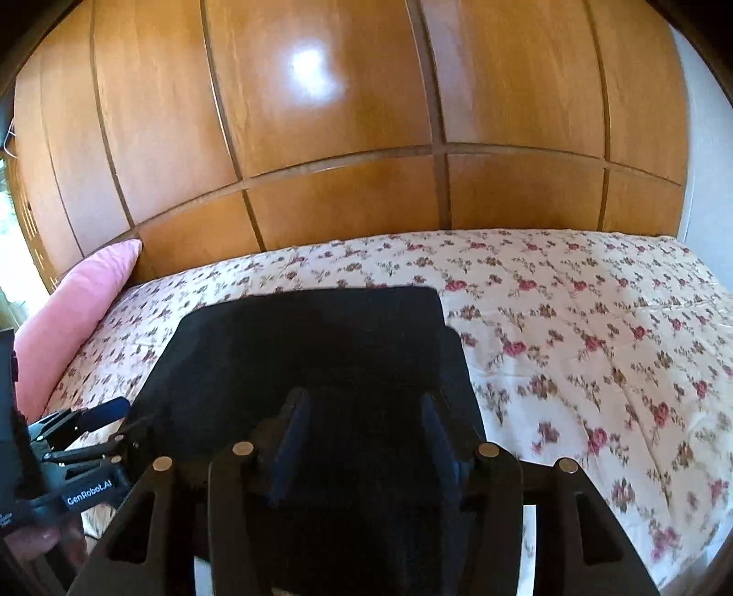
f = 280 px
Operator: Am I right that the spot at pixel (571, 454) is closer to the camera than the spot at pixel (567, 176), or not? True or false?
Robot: True.
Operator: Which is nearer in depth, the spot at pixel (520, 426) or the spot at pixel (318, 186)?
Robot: The spot at pixel (520, 426).
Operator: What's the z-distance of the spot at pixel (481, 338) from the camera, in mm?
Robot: 266 mm.
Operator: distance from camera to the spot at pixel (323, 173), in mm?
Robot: 480 mm.
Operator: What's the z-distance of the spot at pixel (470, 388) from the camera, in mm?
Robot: 219 mm.
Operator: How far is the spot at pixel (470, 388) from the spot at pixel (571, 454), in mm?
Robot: 105 mm.
